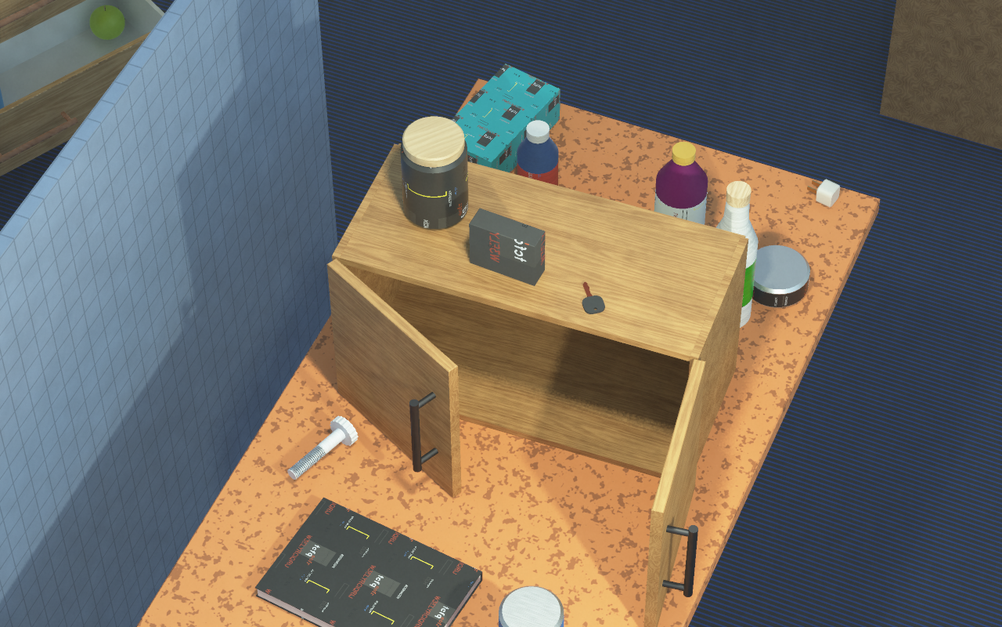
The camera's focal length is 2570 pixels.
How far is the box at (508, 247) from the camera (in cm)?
302.0
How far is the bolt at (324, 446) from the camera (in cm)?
320.5
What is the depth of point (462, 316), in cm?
331.3
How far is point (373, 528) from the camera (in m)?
3.085
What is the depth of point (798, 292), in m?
3.317
